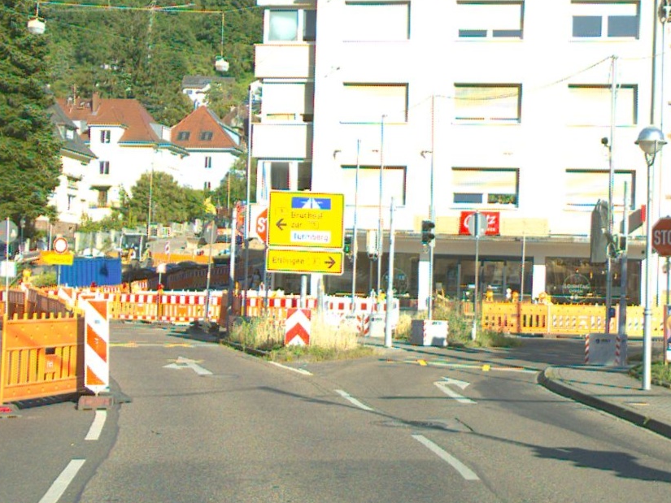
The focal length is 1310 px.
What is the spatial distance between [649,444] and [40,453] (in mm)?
5972

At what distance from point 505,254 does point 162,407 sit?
33.2 meters

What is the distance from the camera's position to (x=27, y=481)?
10.1 metres

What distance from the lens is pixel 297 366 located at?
24682 mm

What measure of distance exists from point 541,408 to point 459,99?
3278 cm

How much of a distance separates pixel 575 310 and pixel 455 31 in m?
12.5

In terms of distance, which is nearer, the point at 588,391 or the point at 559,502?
the point at 559,502

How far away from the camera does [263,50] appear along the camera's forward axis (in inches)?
2014

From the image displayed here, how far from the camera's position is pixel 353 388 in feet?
65.0

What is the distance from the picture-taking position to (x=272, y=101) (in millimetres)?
51217

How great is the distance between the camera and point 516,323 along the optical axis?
42.3 metres

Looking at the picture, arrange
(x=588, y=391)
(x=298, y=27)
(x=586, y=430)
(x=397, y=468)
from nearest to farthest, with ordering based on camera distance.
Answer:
(x=397, y=468) → (x=586, y=430) → (x=588, y=391) → (x=298, y=27)

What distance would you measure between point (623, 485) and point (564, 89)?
129 feet

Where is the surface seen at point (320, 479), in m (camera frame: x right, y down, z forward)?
(-0.12, 1.71, 10.32)

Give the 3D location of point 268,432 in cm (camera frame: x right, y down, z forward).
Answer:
(-68, 178, 1350)

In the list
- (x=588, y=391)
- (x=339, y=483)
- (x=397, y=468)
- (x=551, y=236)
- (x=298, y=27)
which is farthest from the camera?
(x=298, y=27)

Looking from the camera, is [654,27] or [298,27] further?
[298,27]

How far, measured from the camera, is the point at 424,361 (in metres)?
26.7

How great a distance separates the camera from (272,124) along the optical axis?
2006 inches

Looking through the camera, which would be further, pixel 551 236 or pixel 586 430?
pixel 551 236

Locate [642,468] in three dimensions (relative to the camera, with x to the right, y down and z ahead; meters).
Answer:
(2.65, 1.79, 11.30)

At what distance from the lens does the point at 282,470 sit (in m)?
10.7

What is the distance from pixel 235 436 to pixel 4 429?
2.52m
